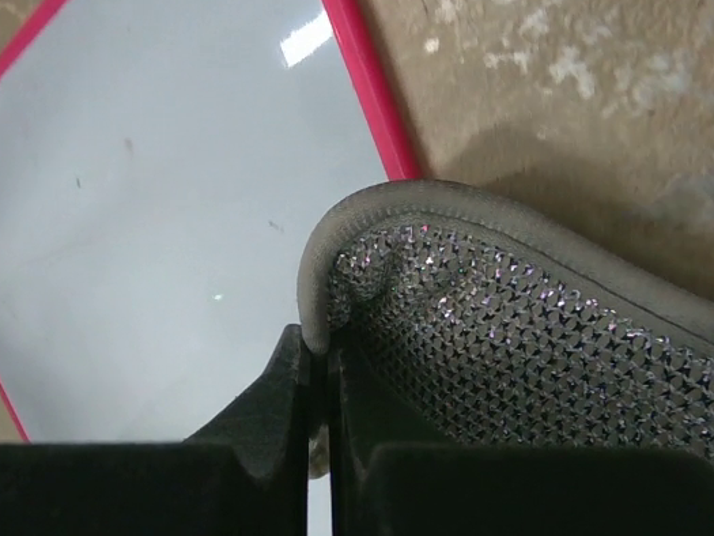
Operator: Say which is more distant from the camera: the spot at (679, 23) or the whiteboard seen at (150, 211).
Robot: The whiteboard seen at (150, 211).
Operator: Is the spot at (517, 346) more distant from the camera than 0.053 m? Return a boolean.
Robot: True
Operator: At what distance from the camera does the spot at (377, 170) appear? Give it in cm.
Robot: 13.4 cm.
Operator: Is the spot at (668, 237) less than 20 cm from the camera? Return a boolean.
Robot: True
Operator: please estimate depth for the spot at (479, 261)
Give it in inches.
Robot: 4.4 in.
